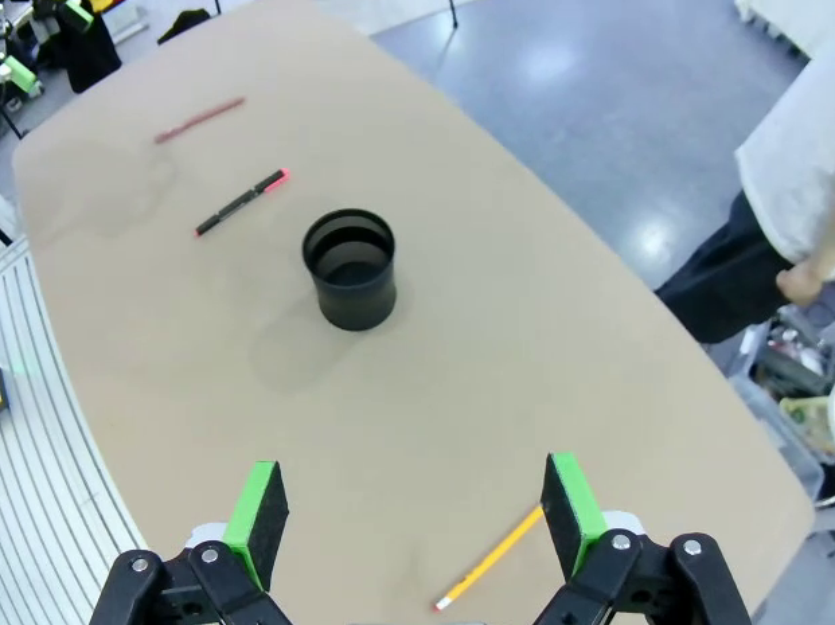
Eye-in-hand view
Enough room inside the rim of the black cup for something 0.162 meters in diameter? Nope.
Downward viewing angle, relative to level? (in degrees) 66°.
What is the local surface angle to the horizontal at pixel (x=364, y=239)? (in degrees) 84°.
